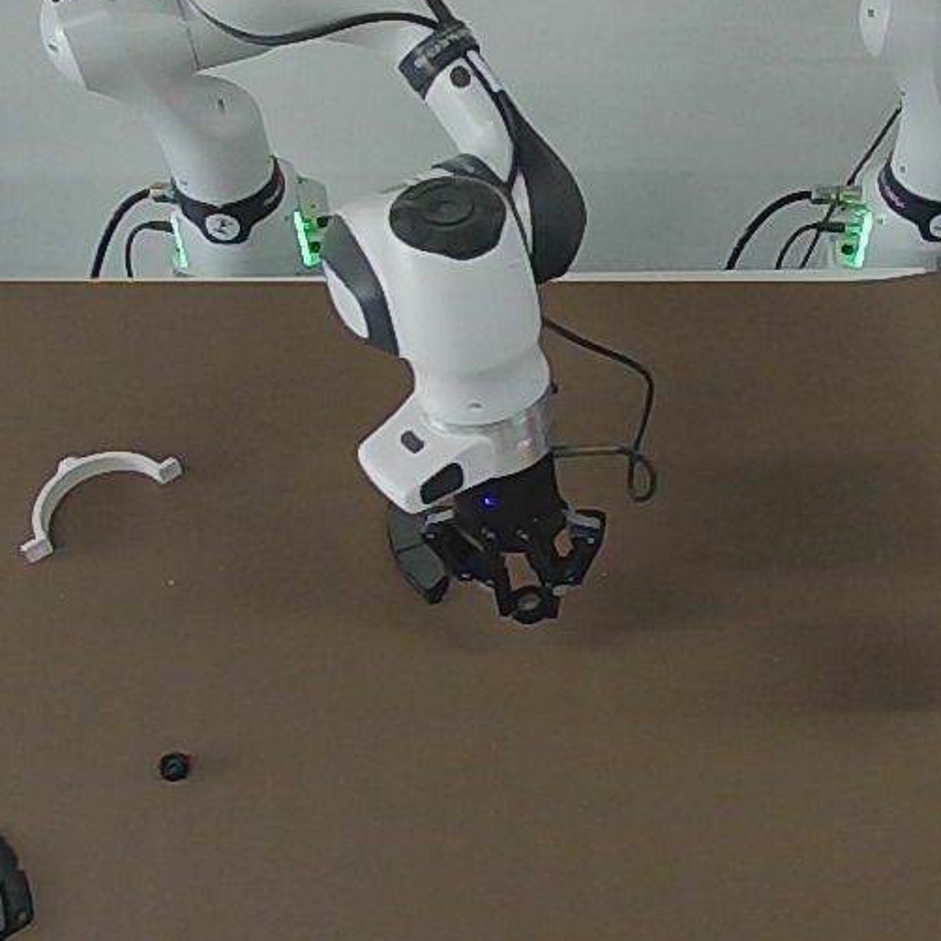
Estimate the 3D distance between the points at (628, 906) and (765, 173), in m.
1.407
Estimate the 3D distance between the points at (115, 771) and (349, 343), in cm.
48.5
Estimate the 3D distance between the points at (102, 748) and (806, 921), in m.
0.566
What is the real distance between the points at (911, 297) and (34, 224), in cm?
148.9
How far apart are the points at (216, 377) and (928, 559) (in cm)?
71.2
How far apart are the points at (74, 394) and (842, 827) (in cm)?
82.9
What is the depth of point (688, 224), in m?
2.024
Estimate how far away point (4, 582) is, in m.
1.005
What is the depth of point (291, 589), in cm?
100.7
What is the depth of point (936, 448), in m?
1.113
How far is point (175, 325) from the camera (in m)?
1.196
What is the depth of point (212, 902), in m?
0.851
